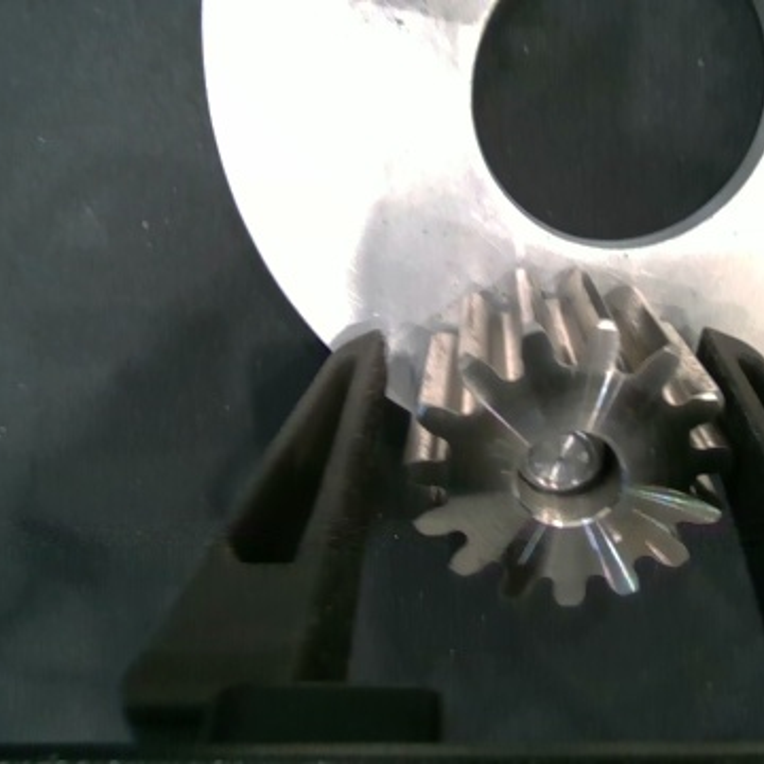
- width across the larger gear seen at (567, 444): 0.045 m
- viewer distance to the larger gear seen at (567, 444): 0.106 m
